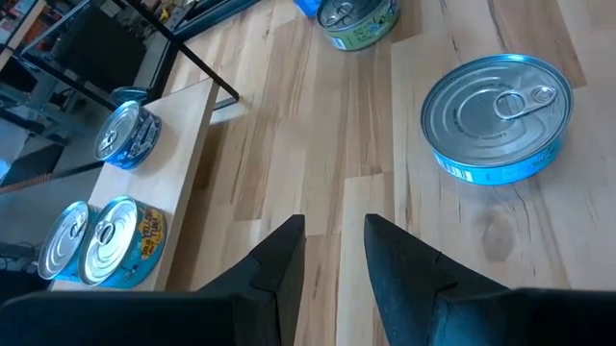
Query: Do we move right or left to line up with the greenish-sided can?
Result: The answer is right.
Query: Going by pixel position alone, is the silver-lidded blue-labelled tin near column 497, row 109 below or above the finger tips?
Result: The silver-lidded blue-labelled tin near column 497, row 109 appears above the finger tips in the picture.
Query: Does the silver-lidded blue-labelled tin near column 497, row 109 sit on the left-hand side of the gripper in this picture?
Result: no
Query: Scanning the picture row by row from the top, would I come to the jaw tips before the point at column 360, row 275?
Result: Yes.
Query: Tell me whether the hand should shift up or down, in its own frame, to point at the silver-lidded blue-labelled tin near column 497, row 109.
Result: To aim directly at the silver-lidded blue-labelled tin near column 497, row 109, the end effector must shift, in its own frame, up.
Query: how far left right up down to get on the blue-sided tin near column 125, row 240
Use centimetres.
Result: 17.6 cm left and 9.4 cm down, then it's aligned.
